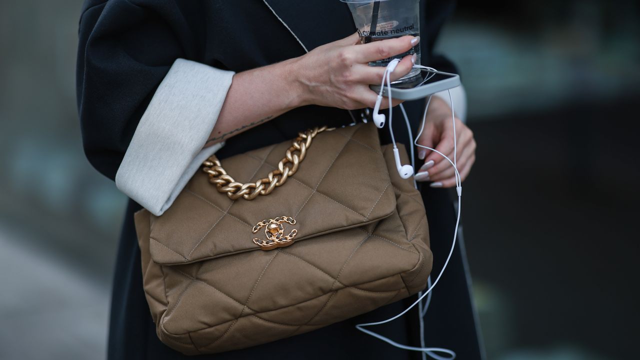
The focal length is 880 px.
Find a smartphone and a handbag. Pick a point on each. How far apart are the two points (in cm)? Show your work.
Smartphone: pixel (421, 85), depth ≈ 88.1 cm
Handbag: pixel (283, 243), depth ≈ 91.3 cm
Gap across the image ≈ 21.3 cm
Depth gap = 91.3 − 88.1 = 3.2 cm
Distance = √(gap across the image² + depth gap²) = √(21.3² + 3.2²) = 21.5 cm
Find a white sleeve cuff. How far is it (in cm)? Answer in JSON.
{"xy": [173, 134], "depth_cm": 93.5}
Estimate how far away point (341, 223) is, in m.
0.92
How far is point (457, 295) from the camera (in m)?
1.14
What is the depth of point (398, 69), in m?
0.85
